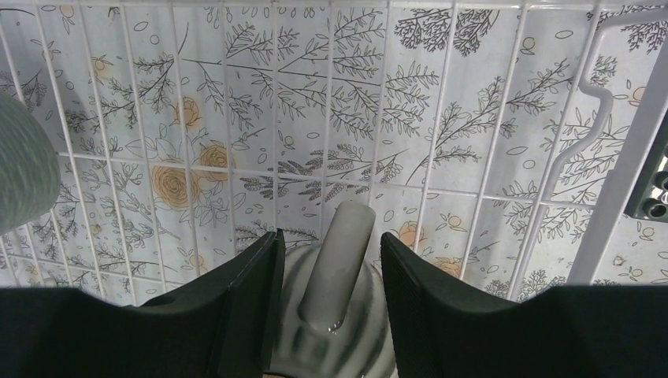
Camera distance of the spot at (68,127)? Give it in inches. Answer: I'd estimate 9.9 in.
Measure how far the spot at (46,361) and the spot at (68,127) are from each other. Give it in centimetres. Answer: Just about 28.6 cm.
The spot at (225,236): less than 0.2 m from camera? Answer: No
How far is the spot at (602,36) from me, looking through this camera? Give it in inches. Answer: The spot at (602,36) sits about 6.7 in away.
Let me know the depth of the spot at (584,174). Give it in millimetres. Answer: It's roughly 195 mm from the lens.
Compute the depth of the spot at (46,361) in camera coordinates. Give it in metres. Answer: The depth is 0.032 m.
